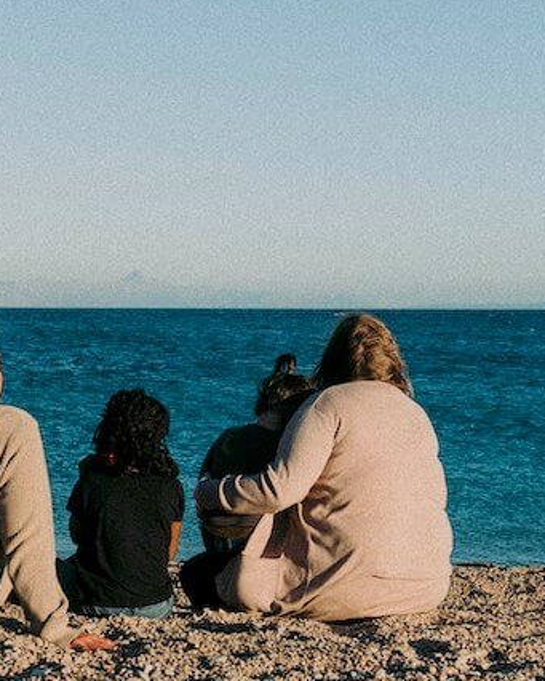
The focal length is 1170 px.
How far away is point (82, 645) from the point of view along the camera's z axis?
4.95 m

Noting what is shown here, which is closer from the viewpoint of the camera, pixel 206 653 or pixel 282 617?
pixel 206 653

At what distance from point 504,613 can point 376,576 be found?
132 cm

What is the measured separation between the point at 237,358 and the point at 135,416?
37681mm

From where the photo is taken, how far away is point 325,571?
5931 millimetres

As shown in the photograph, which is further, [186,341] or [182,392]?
[186,341]

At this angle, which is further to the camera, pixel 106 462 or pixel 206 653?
pixel 106 462

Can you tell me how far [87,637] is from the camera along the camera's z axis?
5009mm

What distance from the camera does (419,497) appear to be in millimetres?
5878

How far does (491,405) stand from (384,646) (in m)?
23.0

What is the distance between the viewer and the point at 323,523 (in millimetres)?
5888

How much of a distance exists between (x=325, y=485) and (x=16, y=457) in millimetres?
1620

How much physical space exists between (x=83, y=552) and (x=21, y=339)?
162 feet

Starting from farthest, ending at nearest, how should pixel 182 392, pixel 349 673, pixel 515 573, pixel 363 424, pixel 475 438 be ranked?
pixel 182 392
pixel 475 438
pixel 515 573
pixel 363 424
pixel 349 673

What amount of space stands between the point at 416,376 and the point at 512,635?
32.8 metres

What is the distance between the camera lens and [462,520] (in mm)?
13641

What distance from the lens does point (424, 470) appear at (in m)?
5.89

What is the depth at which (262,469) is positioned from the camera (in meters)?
6.04

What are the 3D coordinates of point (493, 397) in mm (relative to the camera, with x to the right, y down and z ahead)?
(5449, 1470, 30044)

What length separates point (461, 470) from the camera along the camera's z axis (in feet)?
57.5

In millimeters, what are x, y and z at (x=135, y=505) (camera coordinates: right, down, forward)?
(-727, 878, 6143)

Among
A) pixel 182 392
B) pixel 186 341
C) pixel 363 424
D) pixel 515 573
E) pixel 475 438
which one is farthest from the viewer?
pixel 186 341

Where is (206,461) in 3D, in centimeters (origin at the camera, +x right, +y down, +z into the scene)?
(-37, 68, 654)
